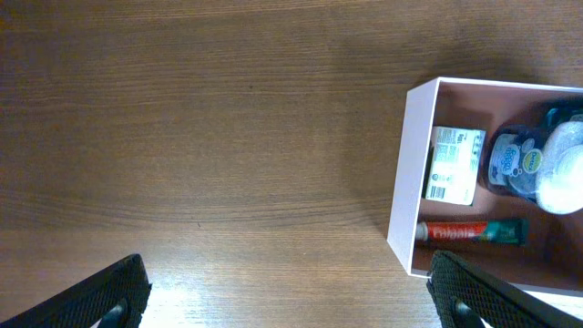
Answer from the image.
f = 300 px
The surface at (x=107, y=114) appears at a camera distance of 40.0 cm.
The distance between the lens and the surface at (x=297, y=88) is 37.2 cm.
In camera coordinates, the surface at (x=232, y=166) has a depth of 38.9 cm.
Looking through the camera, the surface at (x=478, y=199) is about 36.0 cm away.
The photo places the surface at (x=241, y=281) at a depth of 40.3 cm.
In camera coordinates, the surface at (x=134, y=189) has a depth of 40.6 cm.
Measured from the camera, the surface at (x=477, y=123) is 35.2 cm away.
